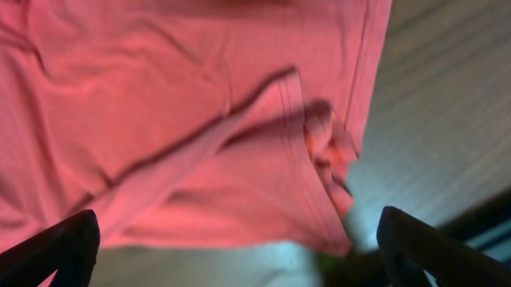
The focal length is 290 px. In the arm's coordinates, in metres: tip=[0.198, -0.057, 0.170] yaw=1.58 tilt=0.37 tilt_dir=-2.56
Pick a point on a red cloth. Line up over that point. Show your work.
Red cloth: at (144, 91)
Going straight down, the gripper lands at: (276, 142)
Gap right in the picture ≈ -0.136 m
Gap up in the picture ≈ 0.047 m
Picture right, in the arm's axes = (cos(yaw), sin(yaw)) = (cos(1.58), sin(1.58)) = (-0.009, 1.000)
Picture up, in the arm's axes = (-sin(yaw), cos(yaw)) = (-1.000, -0.009)
Move = gap right × picture right + gap up × picture up = -0.136 × (-0.009, 1.000) + 0.047 × (-1.000, -0.009) = (-0.046, -0.136) m
Goal = tip + move = (0.198, -0.057) + (-0.046, -0.136) = (0.152, -0.193) m
Distance to move = √((-0.046)² + (-0.136)²) = 0.144 m
Already lined up (within 0.02 m)? 0.144 ≥ 0.02, so no
